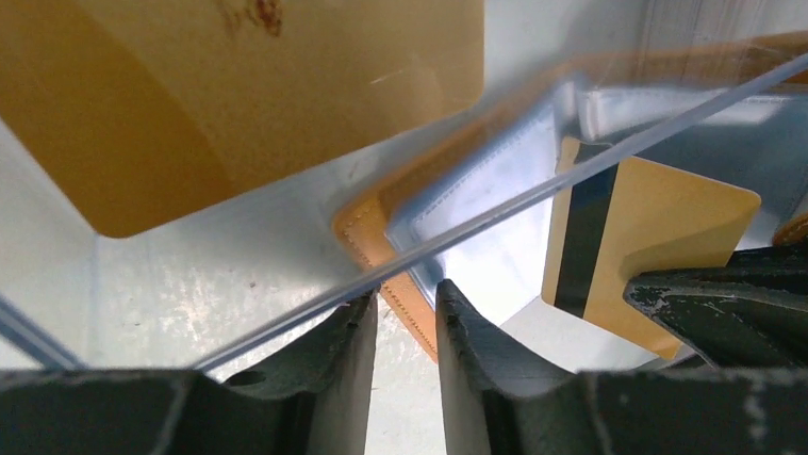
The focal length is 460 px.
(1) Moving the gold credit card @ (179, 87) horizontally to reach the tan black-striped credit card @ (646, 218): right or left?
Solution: right
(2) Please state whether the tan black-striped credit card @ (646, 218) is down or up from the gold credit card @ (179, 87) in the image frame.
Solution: down
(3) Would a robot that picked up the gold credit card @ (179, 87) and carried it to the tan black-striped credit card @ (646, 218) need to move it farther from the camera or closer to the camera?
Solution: farther
